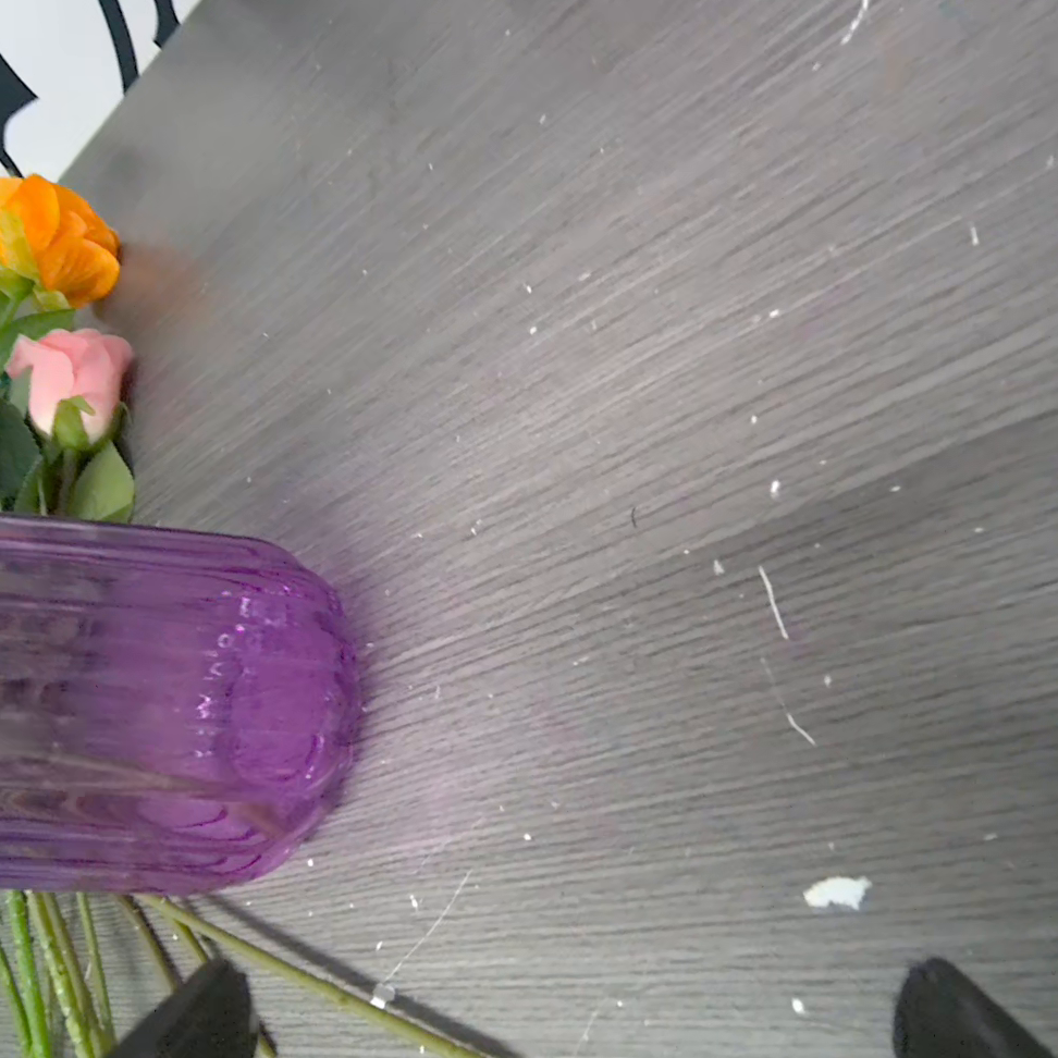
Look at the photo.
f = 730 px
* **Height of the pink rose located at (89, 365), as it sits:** 4.6 centimetres.
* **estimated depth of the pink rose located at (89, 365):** 36.9 centimetres.
